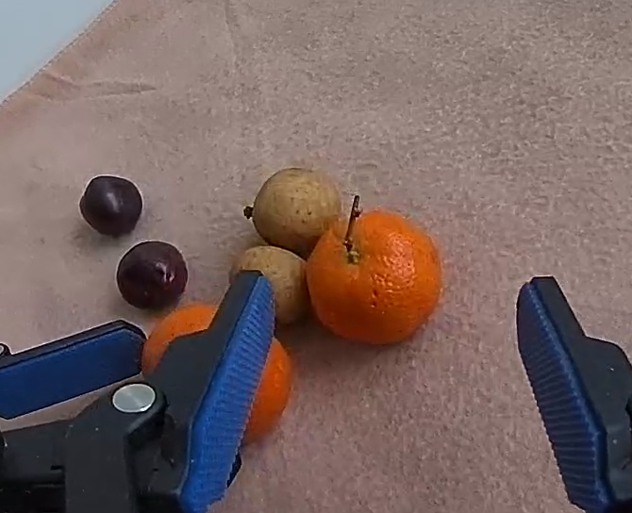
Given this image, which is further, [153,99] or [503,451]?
[153,99]

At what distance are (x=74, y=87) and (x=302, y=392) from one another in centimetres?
21.9

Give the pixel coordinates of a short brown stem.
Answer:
(353, 227)

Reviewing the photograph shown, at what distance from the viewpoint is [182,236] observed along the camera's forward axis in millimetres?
211

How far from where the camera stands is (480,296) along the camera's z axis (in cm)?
16.2

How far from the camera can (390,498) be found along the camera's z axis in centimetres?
14.3

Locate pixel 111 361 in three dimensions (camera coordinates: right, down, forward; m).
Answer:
(-0.063, 0.034, 0.171)

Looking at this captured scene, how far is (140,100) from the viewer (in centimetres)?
26.5

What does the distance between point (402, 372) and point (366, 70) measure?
12.3 centimetres

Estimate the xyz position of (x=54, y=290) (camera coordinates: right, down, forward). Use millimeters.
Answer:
(-106, 18, 219)

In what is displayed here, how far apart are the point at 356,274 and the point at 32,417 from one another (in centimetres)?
13.5

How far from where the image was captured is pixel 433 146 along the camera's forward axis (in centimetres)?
19.3

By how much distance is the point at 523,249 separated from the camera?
164mm

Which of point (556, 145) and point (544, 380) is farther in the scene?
point (556, 145)

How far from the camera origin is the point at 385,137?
0.202 m

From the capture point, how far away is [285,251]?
174 millimetres

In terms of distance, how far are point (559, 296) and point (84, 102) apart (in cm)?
25.6

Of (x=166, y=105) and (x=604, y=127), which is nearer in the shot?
(x=604, y=127)
